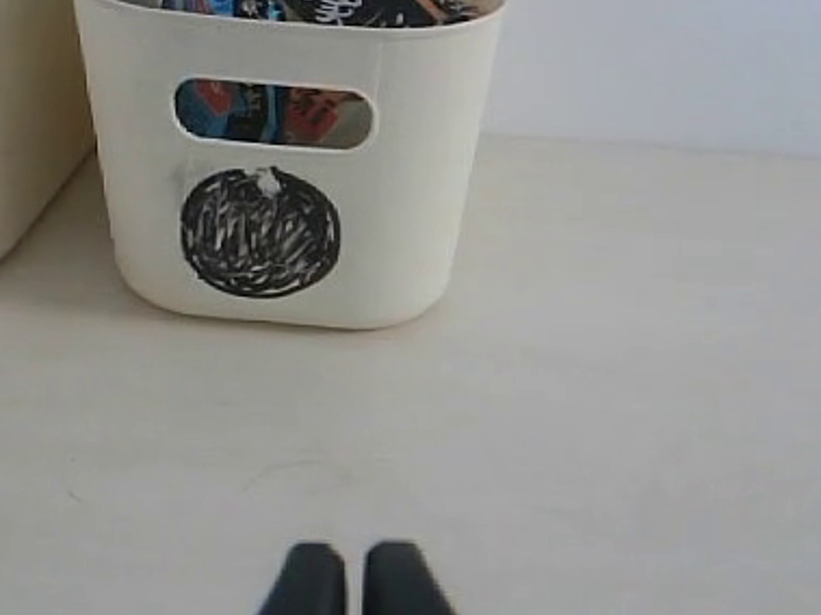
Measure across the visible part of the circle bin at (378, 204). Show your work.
Real size ≈ 15.8 cm
Edge pixels: (89, 83), (482, 115)
Size in the image = √((482 − 89)² + (115 − 83)²) = 394 px
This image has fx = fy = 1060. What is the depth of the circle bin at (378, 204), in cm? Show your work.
Depth = focal length × real size ÷ size in the image = 1060 × 15.8 ÷ 394 = 42.5 cm
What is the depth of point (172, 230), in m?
0.45
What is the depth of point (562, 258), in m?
0.55
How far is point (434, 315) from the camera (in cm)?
49.7
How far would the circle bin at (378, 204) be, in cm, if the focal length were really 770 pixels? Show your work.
Depth = focal length × real size ÷ size in the image = 770 × 15.8 ÷ 394 = 30.9 cm
